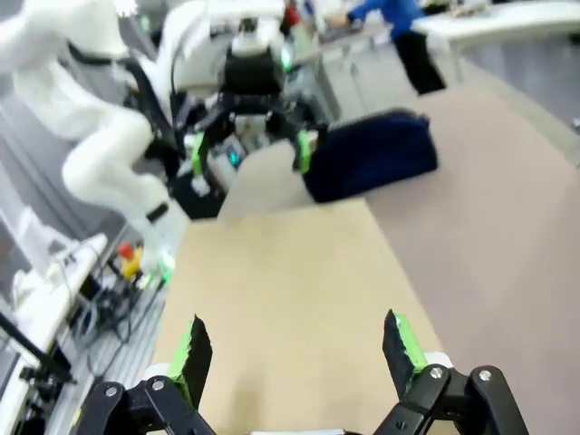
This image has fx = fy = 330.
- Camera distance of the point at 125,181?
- That's 22.5 inches.
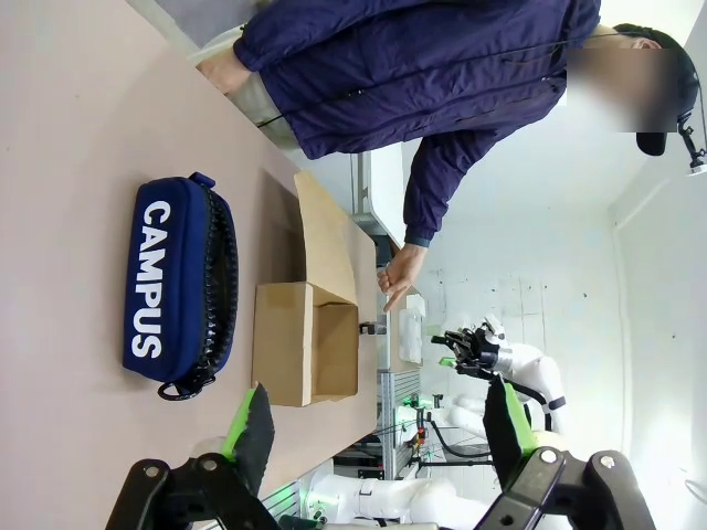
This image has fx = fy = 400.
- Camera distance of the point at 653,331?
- That's 95.7 inches.
